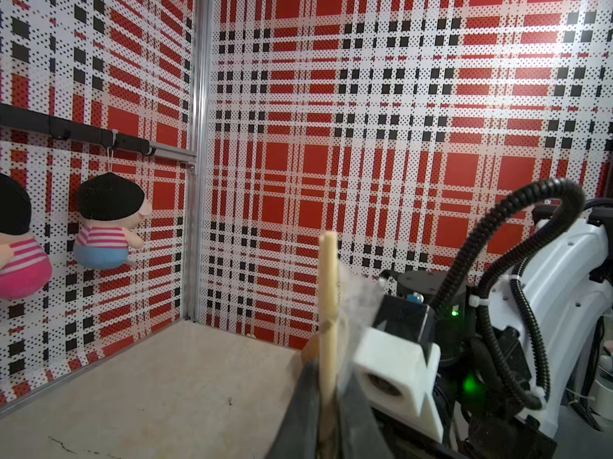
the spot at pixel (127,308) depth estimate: 67.9 centimetres.
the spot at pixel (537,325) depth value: 24.4 centimetres.
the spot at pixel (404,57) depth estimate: 60.3 centimetres.
